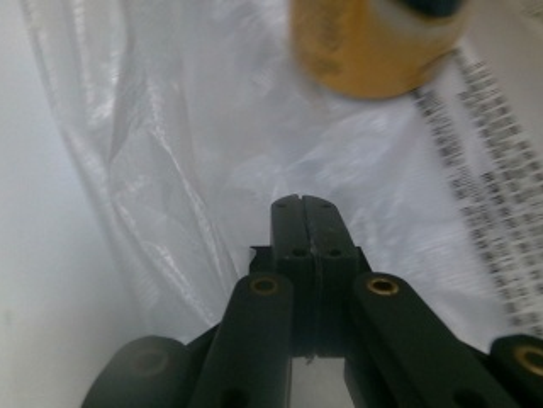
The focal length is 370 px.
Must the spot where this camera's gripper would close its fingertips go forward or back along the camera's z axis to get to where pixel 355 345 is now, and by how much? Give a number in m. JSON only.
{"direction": "back", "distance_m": 0.042}

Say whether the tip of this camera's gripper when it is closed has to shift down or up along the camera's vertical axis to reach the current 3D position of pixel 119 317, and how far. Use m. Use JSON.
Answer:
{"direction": "down", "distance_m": 0.031}

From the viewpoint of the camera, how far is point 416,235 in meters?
0.125

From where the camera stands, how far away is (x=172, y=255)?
0.357 ft

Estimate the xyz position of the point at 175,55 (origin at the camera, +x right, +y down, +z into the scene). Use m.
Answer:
(-0.038, -0.060, 0.147)

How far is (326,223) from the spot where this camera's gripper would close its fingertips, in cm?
2.4

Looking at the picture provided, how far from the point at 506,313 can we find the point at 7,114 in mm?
199

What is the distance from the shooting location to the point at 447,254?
0.122 m

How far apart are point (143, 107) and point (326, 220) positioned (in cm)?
8.9

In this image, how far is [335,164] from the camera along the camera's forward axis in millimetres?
131

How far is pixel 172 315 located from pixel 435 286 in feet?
0.283

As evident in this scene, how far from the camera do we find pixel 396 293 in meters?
0.068

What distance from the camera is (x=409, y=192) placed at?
128mm

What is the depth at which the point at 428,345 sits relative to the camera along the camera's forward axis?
55mm

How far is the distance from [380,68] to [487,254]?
7.0cm

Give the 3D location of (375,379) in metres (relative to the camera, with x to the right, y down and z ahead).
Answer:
(0.017, 0.029, 0.060)

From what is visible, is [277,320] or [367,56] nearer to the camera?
[277,320]

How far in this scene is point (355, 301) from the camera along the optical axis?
67mm

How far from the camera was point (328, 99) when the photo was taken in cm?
13.4

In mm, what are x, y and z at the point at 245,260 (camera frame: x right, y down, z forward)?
(-7, 16, 105)

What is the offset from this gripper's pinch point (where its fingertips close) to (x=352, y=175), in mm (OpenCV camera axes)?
(21, -16, 17)

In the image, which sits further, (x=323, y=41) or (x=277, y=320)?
(x=323, y=41)

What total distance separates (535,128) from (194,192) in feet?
0.387

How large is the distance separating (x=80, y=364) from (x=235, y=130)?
9.5cm
